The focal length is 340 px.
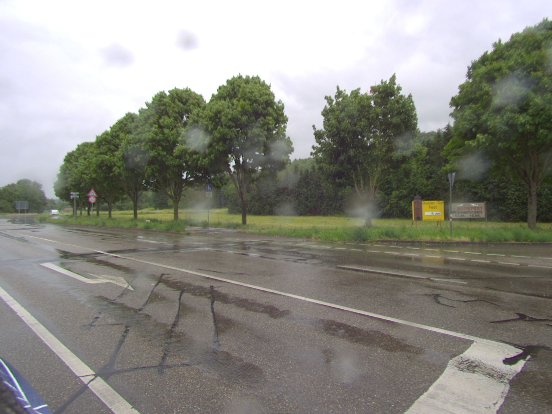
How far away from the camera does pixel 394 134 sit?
20.2m

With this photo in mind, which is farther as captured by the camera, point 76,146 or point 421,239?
point 76,146

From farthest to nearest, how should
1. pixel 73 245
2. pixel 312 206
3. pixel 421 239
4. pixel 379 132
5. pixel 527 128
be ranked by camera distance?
1. pixel 312 206
2. pixel 379 132
3. pixel 527 128
4. pixel 421 239
5. pixel 73 245

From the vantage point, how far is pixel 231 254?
11.1m

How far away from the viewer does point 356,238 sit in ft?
52.6

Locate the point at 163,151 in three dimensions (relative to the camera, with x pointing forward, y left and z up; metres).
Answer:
(29.11, 9.40, 4.49)

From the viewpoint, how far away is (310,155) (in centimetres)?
2265

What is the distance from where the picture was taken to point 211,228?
25.7 metres

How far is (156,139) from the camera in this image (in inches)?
1118

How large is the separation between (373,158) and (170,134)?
17.2 metres

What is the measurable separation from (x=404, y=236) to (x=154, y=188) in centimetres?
2964

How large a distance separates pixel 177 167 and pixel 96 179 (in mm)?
15619

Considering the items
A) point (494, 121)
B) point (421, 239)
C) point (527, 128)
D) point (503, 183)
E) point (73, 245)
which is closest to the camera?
point (73, 245)

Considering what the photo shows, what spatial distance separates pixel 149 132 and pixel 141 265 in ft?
75.7

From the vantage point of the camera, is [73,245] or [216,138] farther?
[216,138]

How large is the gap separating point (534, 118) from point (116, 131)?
36.7 meters

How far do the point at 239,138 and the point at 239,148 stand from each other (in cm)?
99

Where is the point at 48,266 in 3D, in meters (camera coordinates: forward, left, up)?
(8.99, 5.83, -1.47)

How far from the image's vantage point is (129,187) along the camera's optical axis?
38858 millimetres

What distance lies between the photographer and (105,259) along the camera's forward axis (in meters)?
9.95

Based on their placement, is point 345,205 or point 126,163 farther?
point 345,205

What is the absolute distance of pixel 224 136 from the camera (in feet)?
73.6

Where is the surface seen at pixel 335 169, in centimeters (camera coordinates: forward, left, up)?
(2132, -369, 226)
